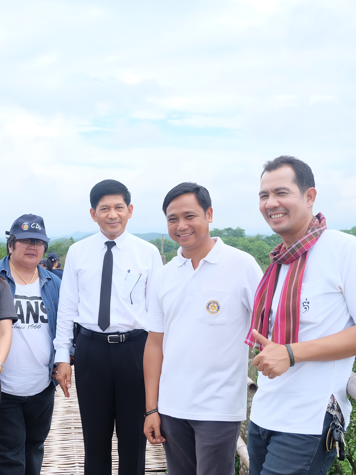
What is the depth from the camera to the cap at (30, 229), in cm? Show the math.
Edges: (6, 233), (48, 238)
Actual size across the view ≈ 19.6 cm
Size in the image = sqrt((48 - 6)^2 + (238 - 233)^2) = 42 px
Focal length ≈ 710 px
Distance from the camera = focal length * actual size / size in the image = 710 * 19.6 / 42 = 331.3 cm
